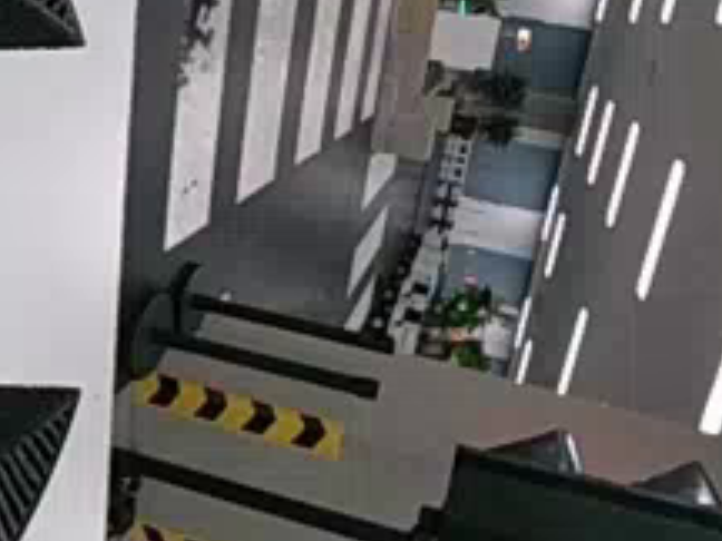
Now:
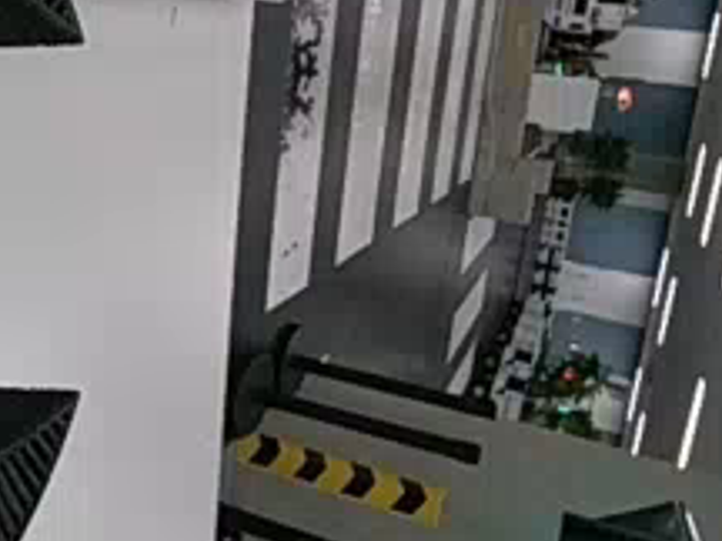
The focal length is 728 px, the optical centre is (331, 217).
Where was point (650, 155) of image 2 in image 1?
[544, 94]
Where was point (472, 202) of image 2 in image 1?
[374, 138]
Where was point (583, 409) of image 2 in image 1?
[475, 338]
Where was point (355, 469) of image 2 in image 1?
[256, 406]
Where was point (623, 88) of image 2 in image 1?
[522, 28]
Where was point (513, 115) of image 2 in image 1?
[416, 52]
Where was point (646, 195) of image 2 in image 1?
[540, 133]
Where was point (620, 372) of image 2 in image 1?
[510, 302]
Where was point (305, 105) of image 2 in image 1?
[205, 36]
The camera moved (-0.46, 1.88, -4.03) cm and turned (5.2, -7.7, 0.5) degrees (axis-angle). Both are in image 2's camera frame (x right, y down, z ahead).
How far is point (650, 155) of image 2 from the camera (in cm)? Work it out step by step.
Match in image 1: (544, 94)
Lens distortion: small
Corrected for the turn = (544, 94) rotated by (-5.2, 7.7, -0.5) degrees = (651, 154)
Parallax in x = 651 - 650 = 1 px, too small to triangulate
Depth ~ 1155.9 cm
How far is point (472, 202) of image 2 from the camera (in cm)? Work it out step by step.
Match in image 1: (374, 138)
Lens distortion: small
Corrected for the turn = (374, 138) rotated by (-5.2, 7.7, -0.5) degrees = (473, 203)
Parallax in x = 473 - 472 = 1 px, too small to triangulate
Depth ~ 678.5 cm
